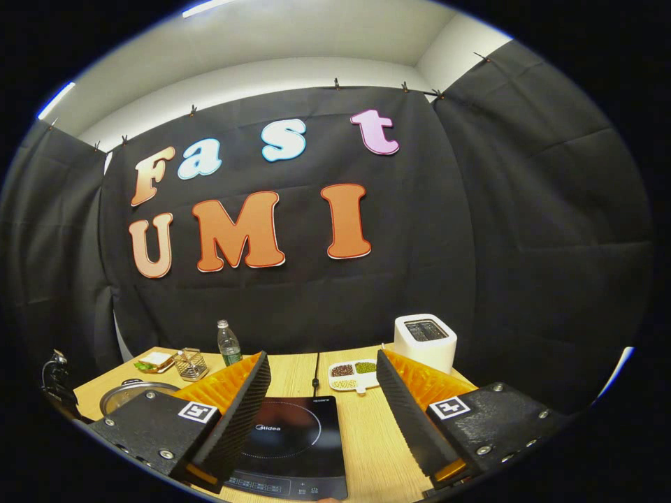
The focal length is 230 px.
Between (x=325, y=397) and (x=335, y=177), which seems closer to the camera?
(x=325, y=397)

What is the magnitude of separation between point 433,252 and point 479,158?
1.697 ft

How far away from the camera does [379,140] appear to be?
32.37 inches

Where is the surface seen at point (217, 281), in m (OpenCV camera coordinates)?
(-0.459, 0.134, 0.792)

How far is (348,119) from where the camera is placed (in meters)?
0.82

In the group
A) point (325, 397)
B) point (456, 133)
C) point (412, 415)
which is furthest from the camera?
point (456, 133)

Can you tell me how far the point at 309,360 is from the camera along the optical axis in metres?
0.68

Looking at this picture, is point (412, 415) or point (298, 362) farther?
point (298, 362)

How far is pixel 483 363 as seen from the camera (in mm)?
702

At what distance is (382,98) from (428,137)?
319 mm

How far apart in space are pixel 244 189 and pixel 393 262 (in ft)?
2.14

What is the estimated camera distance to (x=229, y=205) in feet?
2.60

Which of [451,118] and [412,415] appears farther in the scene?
[451,118]

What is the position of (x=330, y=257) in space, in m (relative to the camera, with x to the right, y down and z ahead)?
(-0.018, 0.024, 0.815)

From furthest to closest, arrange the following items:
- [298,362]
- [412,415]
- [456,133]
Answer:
[456,133], [298,362], [412,415]

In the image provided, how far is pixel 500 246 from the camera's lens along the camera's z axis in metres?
0.70

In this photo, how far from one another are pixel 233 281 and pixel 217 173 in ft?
1.68

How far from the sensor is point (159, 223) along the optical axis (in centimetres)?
75.5

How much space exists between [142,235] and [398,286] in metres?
1.13

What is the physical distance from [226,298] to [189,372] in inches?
14.74

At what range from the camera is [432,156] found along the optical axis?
2.709 feet

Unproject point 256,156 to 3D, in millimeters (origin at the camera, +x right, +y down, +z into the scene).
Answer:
(-311, -443, 802)

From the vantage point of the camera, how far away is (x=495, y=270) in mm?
724
